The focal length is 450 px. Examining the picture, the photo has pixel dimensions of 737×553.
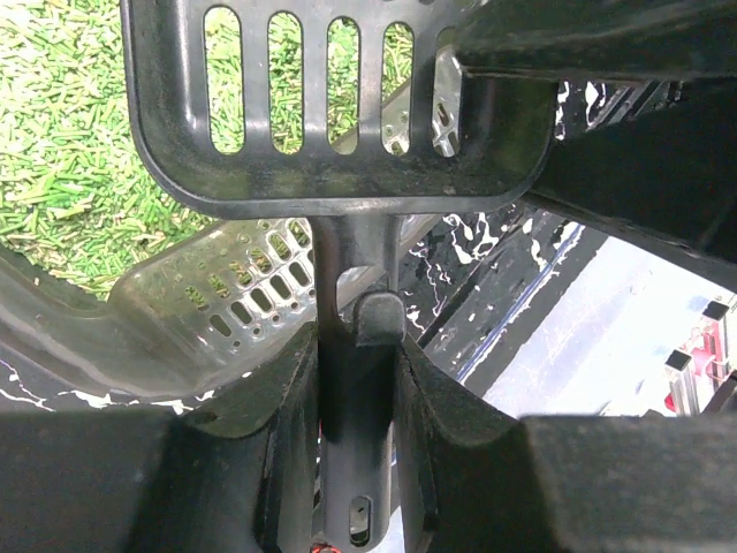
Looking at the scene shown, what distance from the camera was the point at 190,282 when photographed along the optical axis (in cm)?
17.8

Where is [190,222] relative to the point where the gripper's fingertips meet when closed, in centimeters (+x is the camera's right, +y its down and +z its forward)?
(-7.7, -4.5, 5.9)

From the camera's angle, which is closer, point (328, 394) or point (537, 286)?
point (328, 394)

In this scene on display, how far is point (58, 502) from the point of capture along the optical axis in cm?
3.0

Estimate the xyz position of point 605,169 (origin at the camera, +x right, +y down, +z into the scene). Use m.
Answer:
(0.071, -0.032, 0.130)

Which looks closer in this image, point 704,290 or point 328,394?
point 328,394

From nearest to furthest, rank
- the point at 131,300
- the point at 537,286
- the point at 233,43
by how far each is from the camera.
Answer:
the point at 131,300 → the point at 233,43 → the point at 537,286

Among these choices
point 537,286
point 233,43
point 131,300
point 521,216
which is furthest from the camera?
point 537,286

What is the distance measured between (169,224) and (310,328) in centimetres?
10.5

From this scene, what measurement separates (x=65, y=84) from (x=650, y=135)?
0.687 feet

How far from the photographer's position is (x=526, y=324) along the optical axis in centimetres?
45.8

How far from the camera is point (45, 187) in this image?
6.91 inches

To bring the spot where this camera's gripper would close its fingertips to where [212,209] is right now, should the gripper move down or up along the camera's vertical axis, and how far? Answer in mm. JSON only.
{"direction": "up", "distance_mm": 34}

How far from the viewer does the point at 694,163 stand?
11.8 centimetres

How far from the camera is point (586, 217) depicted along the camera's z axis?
12.9 centimetres

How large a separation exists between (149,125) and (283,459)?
0.251 feet

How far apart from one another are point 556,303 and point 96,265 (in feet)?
1.397

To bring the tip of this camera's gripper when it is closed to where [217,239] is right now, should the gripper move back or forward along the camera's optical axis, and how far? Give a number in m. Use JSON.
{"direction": "forward", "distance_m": 0.031}

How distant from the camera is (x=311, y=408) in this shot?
11.1 centimetres

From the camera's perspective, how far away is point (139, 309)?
0.166 metres

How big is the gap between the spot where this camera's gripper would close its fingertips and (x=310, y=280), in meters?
0.061

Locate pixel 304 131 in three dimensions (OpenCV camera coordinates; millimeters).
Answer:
(-15, -40, 122)

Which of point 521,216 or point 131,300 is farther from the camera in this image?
point 521,216

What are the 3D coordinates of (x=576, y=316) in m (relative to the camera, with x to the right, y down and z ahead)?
(0.246, 0.042, 0.511)

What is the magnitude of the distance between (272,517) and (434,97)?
11.2cm

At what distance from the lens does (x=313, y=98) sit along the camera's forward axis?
0.396ft
